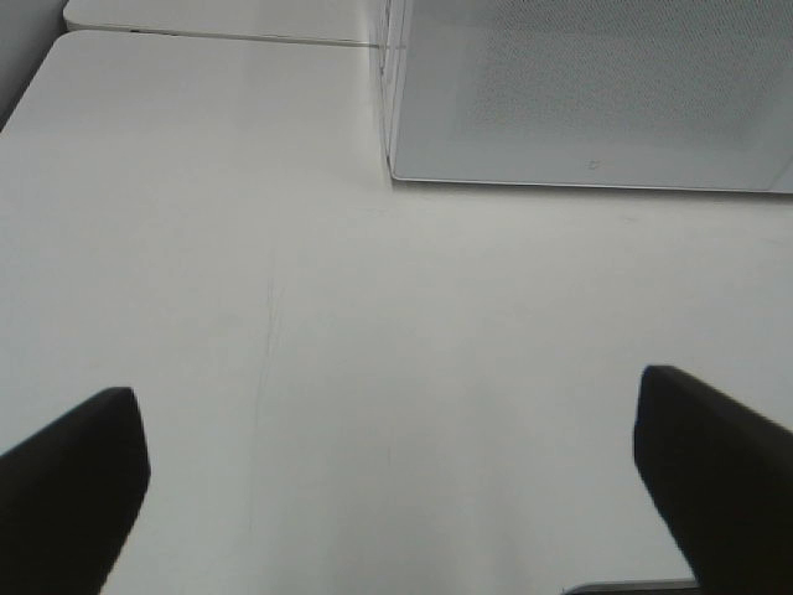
How far must I translate sideways so my jaws align with the microwave seen at x=596, y=92? A rough figure will do. Answer: 154 mm right
How far does the TCP still need to travel forward to reach the level of the microwave seen at x=596, y=92? A rough figure will do. Answer: 366 mm
